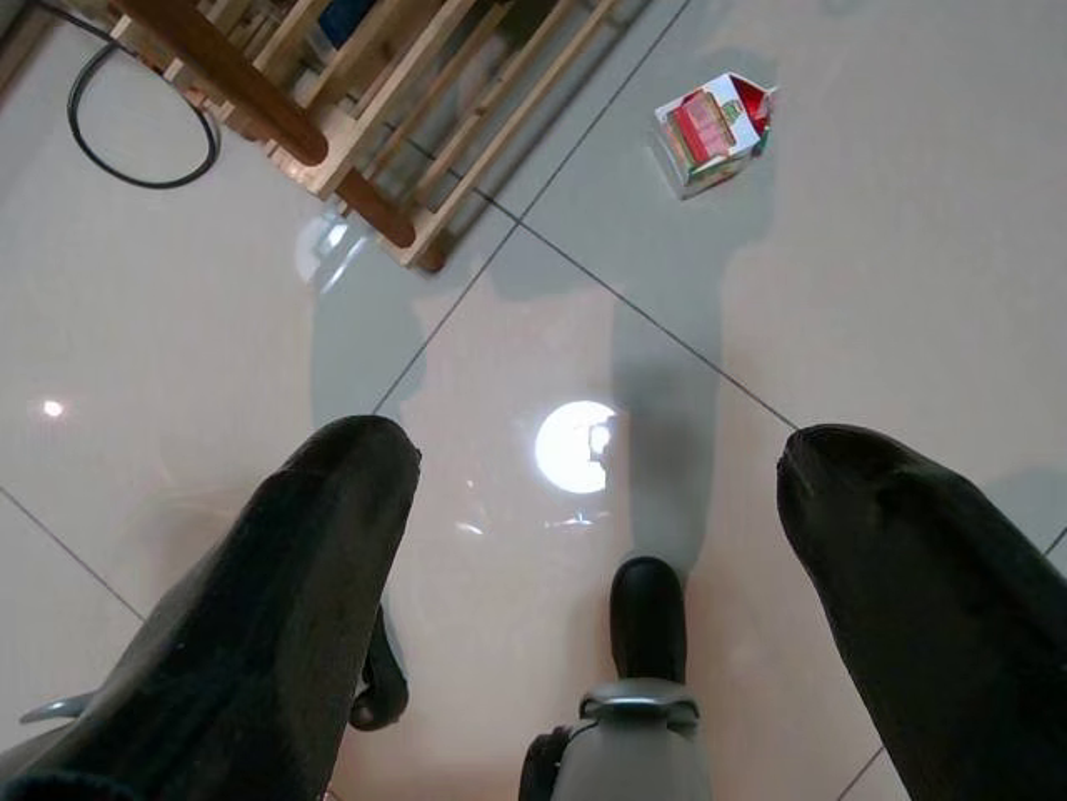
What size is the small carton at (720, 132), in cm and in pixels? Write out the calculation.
Physical span: about 8.4 cm
Edge pixels: (697, 87), (739, 169)
Apparent span = sqrt((739 - 697)^2 + (169 - 87)^2) = 92 px
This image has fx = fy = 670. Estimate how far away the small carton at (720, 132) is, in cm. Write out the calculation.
Distance = focal length * physical span / apparent span = 670 * 8.4 / 92 = 61.2 cm
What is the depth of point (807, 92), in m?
0.653
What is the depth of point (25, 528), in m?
0.731
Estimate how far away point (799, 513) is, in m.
0.096
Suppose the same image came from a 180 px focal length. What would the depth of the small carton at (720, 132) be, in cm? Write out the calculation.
Distance = focal length * physical span / apparent span = 180 * 8.4 / 92 = 16.4 cm
